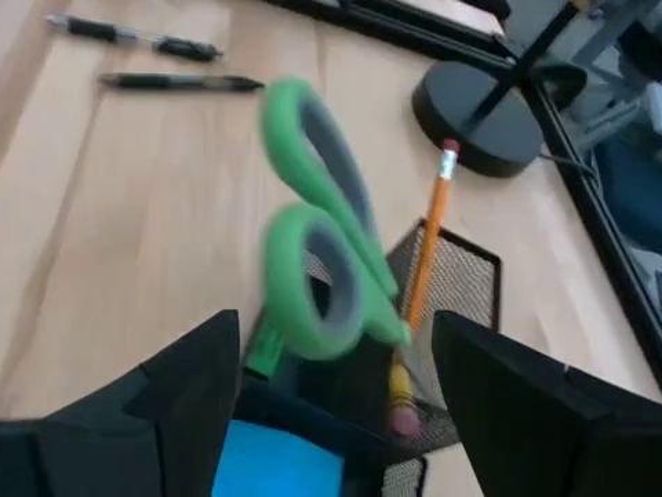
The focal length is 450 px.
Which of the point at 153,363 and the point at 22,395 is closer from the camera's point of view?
the point at 153,363

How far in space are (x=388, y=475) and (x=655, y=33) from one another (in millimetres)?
3214

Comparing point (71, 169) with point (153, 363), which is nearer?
point (153, 363)

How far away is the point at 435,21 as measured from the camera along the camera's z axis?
588 mm

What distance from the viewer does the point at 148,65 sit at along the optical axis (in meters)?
0.366

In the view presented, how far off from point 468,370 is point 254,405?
159 millimetres

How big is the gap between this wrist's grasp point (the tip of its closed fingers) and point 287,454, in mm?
140

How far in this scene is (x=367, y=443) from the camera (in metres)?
0.220

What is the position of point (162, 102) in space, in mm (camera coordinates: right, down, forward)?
(-137, -118, 350)

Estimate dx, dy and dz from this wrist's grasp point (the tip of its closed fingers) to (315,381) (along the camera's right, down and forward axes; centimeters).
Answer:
(-1.1, 6.0, 15.5)

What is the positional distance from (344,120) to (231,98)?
11.1 cm

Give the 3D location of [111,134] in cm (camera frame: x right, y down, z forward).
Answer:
(-16.1, -8.3, 31.3)

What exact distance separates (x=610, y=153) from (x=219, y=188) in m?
1.725

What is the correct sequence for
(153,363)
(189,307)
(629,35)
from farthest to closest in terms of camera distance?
(629,35) > (189,307) > (153,363)

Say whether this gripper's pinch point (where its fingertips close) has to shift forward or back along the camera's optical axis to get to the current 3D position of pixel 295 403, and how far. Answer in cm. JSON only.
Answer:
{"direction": "forward", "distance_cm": 10.8}

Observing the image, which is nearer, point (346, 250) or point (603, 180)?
point (346, 250)

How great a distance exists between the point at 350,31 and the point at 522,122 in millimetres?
223

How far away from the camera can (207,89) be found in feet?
1.245

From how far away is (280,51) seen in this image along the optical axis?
1.488 ft

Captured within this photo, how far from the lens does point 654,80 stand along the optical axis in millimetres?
2601

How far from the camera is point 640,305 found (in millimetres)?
439

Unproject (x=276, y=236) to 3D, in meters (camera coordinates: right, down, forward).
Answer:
(-0.016, -0.003, 0.131)

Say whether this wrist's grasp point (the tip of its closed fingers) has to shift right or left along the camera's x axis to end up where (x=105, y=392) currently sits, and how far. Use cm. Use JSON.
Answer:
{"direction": "left", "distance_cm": 3.3}

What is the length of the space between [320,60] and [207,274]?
0.961 ft

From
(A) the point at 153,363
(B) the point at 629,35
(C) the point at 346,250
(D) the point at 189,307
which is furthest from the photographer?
(B) the point at 629,35

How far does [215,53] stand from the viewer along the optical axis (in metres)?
0.402

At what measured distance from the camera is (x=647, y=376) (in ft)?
1.356
